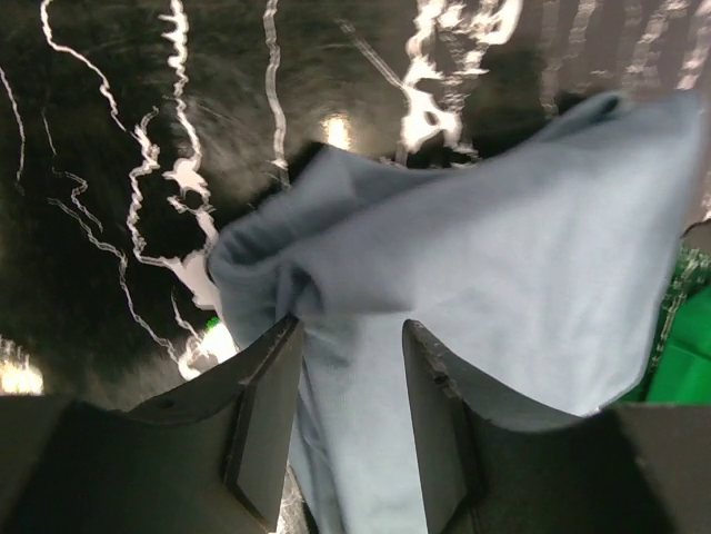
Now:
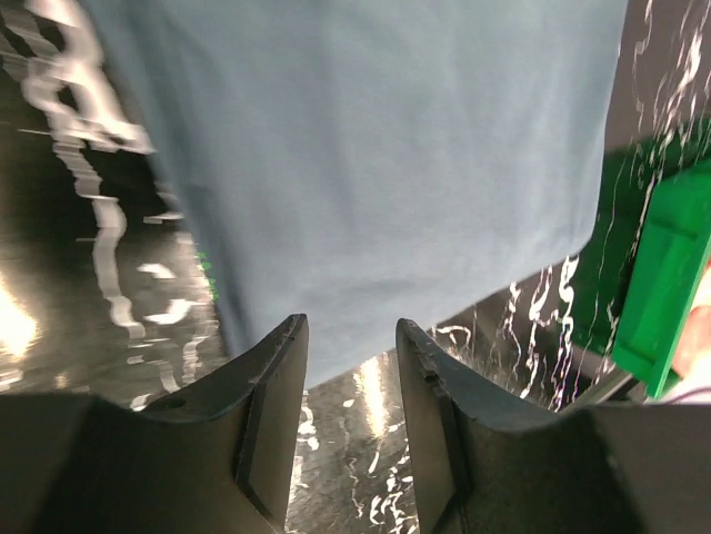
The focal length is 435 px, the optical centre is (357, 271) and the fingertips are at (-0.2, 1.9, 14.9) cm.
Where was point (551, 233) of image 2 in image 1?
[601, 386]
